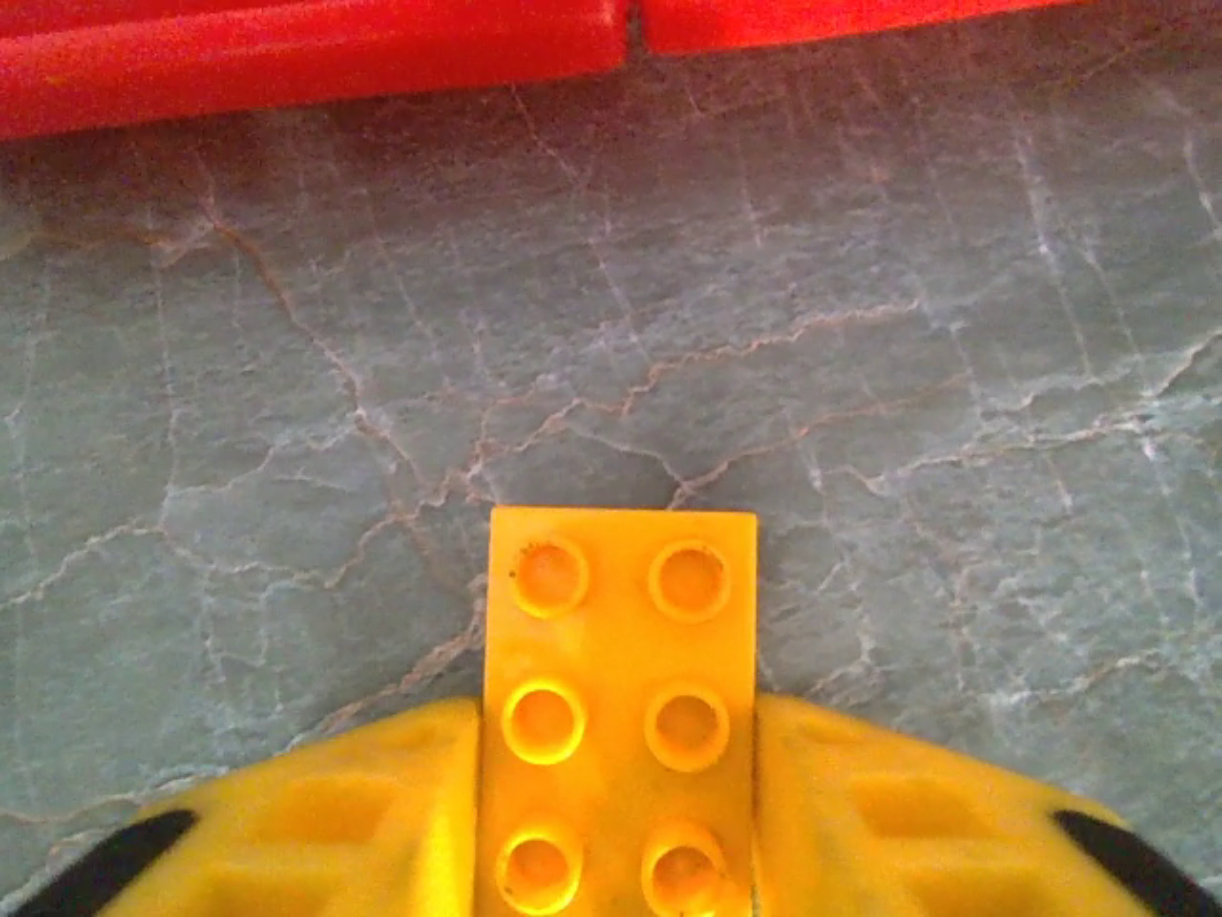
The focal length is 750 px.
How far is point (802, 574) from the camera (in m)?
0.096
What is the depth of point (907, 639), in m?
0.094
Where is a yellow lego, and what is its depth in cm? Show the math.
Location: (619, 633)
Opposite edges: (484, 711), (755, 715)
Size in the image = √((755 − 484)² + (715 − 711)²) = 271 px
Actual size ≈ 3.2 cm
Distance from the camera = focal length × actual size / size in the image = 750 × 3.2 / 271 = 8.9 cm
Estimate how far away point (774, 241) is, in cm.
10.0
